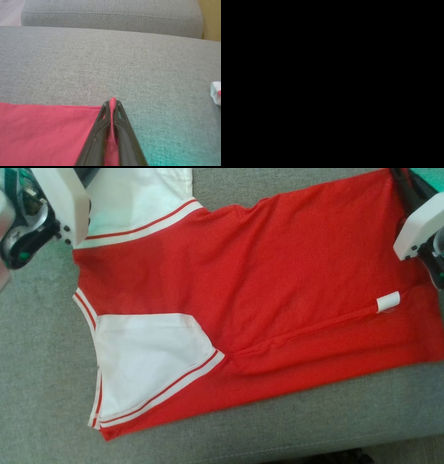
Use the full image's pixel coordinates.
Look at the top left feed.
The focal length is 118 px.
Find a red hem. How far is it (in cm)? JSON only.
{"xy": [82, 107], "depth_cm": 10.5}
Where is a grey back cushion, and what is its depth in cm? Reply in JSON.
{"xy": [110, 14], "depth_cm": 28.5}
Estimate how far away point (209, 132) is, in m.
0.09
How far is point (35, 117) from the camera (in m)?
0.10
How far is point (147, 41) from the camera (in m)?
0.18
